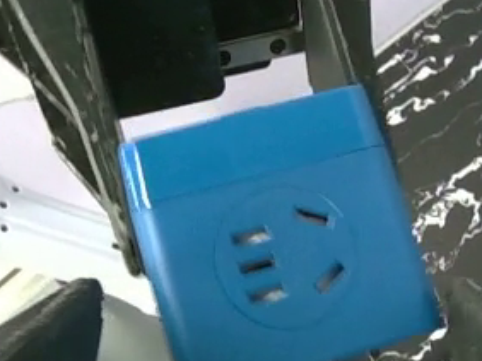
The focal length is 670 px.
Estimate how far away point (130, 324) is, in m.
0.804
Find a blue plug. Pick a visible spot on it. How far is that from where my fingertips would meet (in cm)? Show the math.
Where the fingertips would meet: pixel (274, 293), depth ≈ 14.9 cm
Blue plug: pixel (284, 266), depth ≈ 14.2 cm
Ahead = object depth - fingertip depth = 14.2 - 14.9 = -0.7 cm
Right of the fingertips ≈ 0.2 cm
Down from the fingertips ≈ -0.7 cm
Distance = √(ahead² + right² + down²) = √((-0.7)² + 0.2² + (-0.7)²) = 1.0 cm
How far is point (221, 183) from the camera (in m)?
0.145
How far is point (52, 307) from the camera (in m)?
0.123
